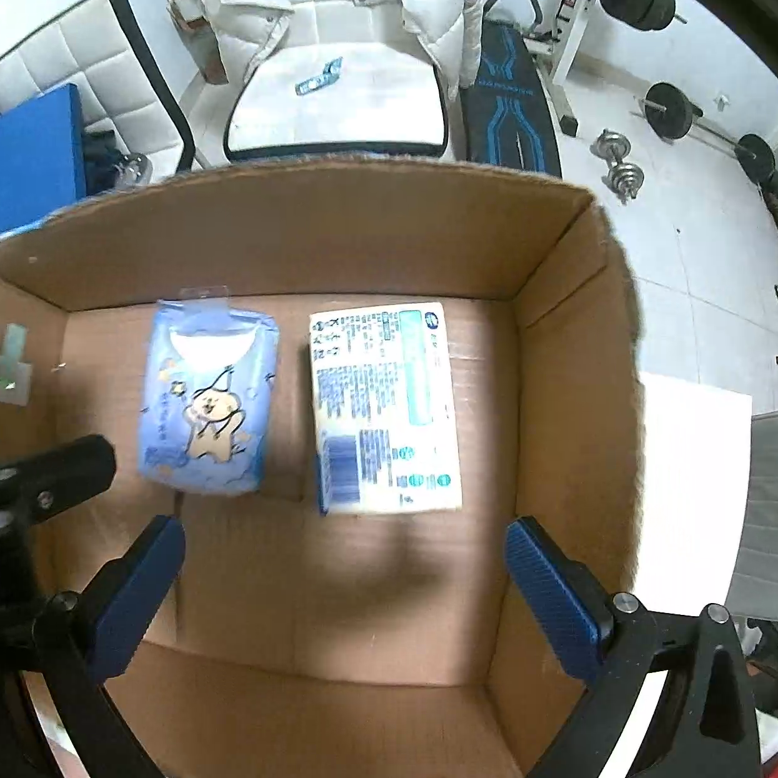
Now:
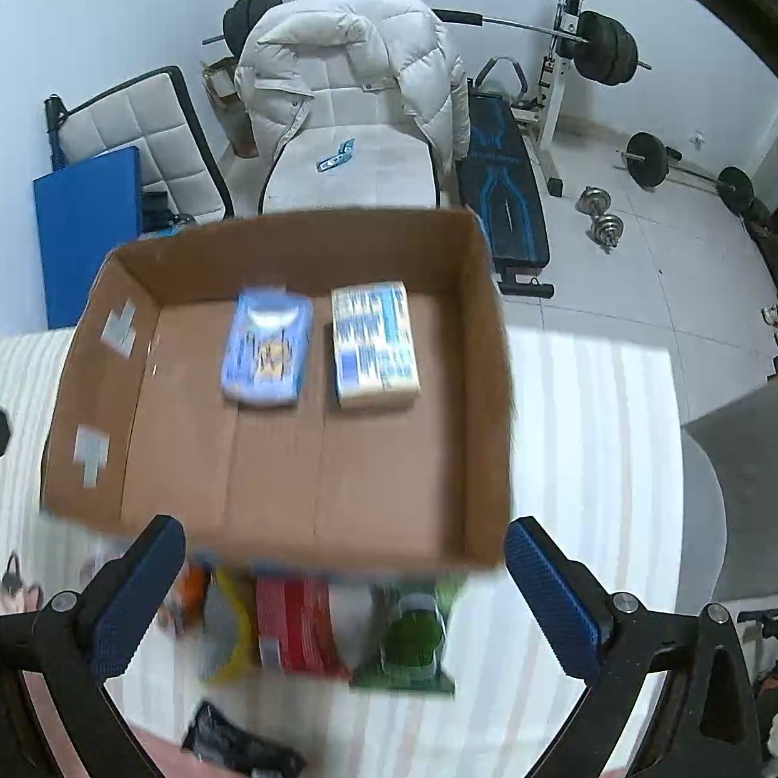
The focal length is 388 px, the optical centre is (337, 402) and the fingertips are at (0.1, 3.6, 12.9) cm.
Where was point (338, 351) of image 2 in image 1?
[321, 431]
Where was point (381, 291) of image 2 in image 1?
[401, 317]
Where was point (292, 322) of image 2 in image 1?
[243, 357]
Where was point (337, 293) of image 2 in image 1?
[321, 318]
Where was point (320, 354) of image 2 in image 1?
[292, 407]
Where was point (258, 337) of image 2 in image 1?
[190, 386]
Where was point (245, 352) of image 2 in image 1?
[172, 410]
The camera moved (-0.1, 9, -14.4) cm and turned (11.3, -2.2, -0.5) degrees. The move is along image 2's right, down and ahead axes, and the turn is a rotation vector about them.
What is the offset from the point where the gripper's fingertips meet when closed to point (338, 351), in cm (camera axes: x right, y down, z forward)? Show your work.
In image 1: (321, 431)
Lens distortion: small
Without the rotation = (321, 431) rotated by (-11.3, 2.2, 0.5) degrees = (335, 510)
Disparity in y = 510 - 351 = 159 px
Pixels from centre = 510 - 402 = 108 px
Depth = (focal length * move down - pixels from centre * move ahead) / disparity = (388 * 9 - 108 * (-14.4)) / 159 = (3492 - (-1555.2)) / 159 = 5047.2 / 159 = 31.7 cm
Right of the camera = (x - centre x) * depth / focal length = (338 - 337) * 31.7 / 388 = 0.1 cm
Down from the camera = (y - centre y) * depth / focal length = (351 - 402) * 31.7 / 388 = -4.2 cm
Offset = (right, down, depth) - fingertips = (0.1, -4.2, 31.7) - (0.1, 3.6, 12.9) = (0.0, -7.8, 18.8) cm
Is that point where the fingertips would close? no
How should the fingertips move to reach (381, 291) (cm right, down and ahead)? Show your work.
In image 1: (401, 317)
Lens distortion: small
Without the rotation = (401, 317) rotated by (-11.3, 2.2, 0.5) degrees = (415, 395)
Disparity in y = 395 - 291 = 104 px
Pixels from centre = 395 - 402 = -7 px
Depth = (focal length * move down - pixels from centre * move ahead) / disparity = (388 * 9 - (-7) * (-14.4)) / 104 = (3492 - 100.8) / 104 = 3391.2 / 104 = 32.6 cm
Right of the camera ≈ 3.9 cm
Down from the camera ≈ -9.7 cm
Offset = (right, down, depth) - fingertips = (3.9, -9.7, 32.6) - (0.1, 3.6, 12.9) = (3.8, -13.3, 19.7) cm
Is that point where the fingertips would close? no
